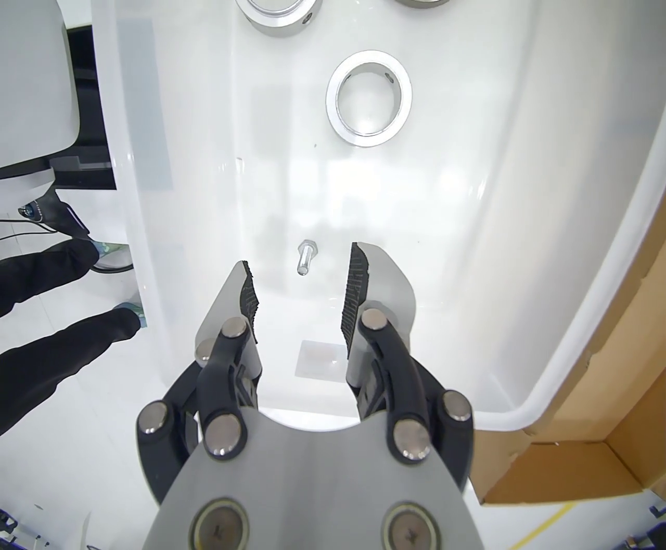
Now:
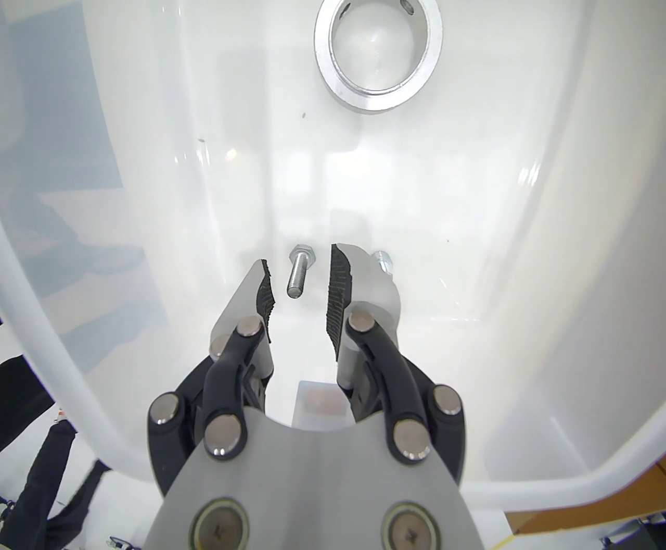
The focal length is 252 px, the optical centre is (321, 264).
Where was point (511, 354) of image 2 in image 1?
[471, 336]
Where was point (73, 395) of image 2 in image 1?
[157, 322]
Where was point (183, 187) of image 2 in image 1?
[221, 192]
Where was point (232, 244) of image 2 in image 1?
[254, 237]
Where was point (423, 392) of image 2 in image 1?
on the gripper
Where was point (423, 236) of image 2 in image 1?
[400, 237]
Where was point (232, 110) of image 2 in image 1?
[264, 139]
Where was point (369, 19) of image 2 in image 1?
[364, 84]
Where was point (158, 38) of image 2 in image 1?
[215, 85]
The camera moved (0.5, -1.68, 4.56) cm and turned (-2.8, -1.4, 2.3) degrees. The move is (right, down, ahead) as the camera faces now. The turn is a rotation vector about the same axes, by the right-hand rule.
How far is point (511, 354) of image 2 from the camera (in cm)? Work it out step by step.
Same point in image 1: (471, 336)
Lens distortion: too large to triangulate
Estimated depth ≈ 17.6 cm
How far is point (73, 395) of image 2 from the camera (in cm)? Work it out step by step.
Same point in image 1: (157, 322)
Lens distortion: too large to triangulate
Estimated depth ≈ 7.4 cm
